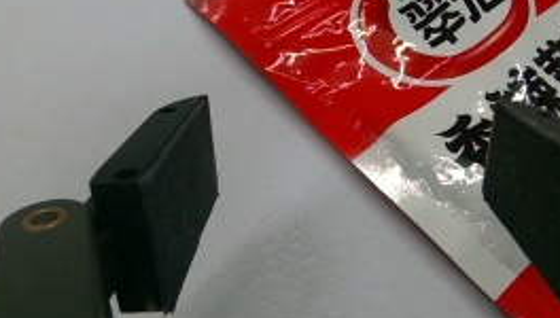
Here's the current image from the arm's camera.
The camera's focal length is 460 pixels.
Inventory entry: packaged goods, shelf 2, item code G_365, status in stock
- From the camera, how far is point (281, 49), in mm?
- Around 173mm.
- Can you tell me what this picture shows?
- Two dark gripper fingers are held over a pale surface, where a shiny red and white plastic packet with black East Asian characters lies.
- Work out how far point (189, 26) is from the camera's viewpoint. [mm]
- Around 186mm.
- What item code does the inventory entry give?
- G_365
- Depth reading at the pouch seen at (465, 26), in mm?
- Around 174mm.
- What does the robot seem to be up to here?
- Probably reaching for a packet
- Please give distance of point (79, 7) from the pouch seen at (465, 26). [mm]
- Around 156mm.
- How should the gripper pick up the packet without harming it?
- Grip it gently by an edge so the thin plastic doesn't tear or get crushed.
